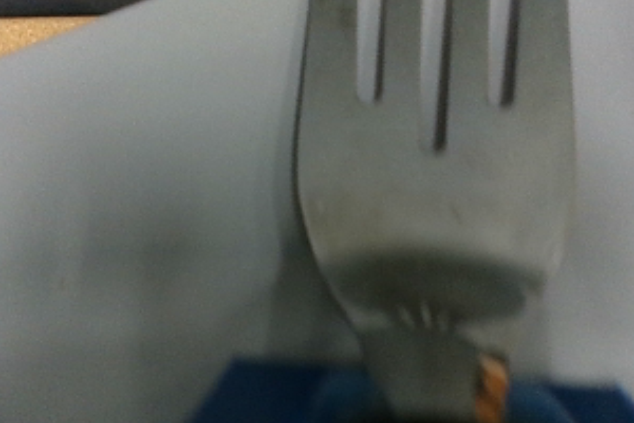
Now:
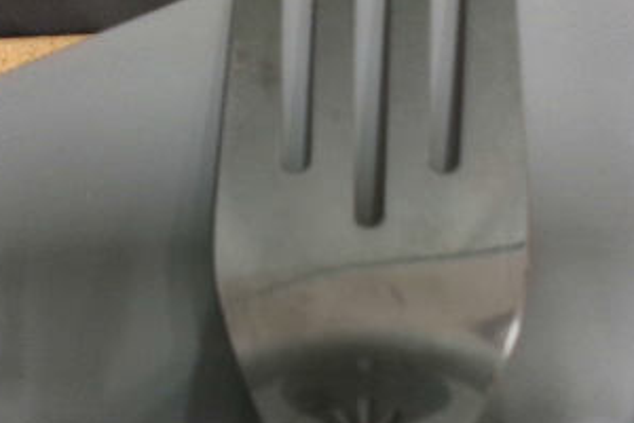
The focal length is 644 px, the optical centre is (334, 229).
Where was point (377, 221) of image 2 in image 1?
[439, 147]
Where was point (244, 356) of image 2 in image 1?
[323, 259]
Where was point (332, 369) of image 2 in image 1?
[399, 273]
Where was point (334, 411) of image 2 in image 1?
[400, 307]
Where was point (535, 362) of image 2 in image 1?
[576, 280]
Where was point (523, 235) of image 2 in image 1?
[570, 167]
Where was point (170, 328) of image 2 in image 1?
[256, 241]
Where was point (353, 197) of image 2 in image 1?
[419, 132]
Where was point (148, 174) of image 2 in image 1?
[239, 110]
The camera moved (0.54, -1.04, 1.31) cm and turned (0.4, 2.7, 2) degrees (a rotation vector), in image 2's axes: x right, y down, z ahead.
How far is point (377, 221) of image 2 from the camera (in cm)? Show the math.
Match in image 1: (439, 147)
Lens distortion: small
Without the rotation = (439, 147) rotated by (-0.4, -2.7, -2) degrees = (405, 149)
Parallax in y = 149 - 221 = -72 px
Pixels from centre = 149 - 229 = -80 px
Depth = (focal length * move down - pixels from centre * move ahead) / parallax = (644 * (-1.04) - (-80) * 1.31) / (-72) = (-669.76 - (-104.8)) / (-72) = -564.96 / (-72) = 7.8 cm
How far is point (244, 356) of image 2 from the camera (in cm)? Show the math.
Match in image 1: (323, 259)
Lens distortion: small
Without the rotation = (323, 259) rotated by (-0.4, -2.7, -2) degrees = (294, 264)
Parallax in y = 264 - 356 = -92 px
Pixels from centre = 264 - 229 = 35 px
Depth = (focal length * move down - pixels from centre * move ahead) / parallax = (644 * (-1.04) - 35 * 1.31) / (-92) = (-669.76 - 45.85) / (-92) = -715.61 / (-92) = 7.8 cm
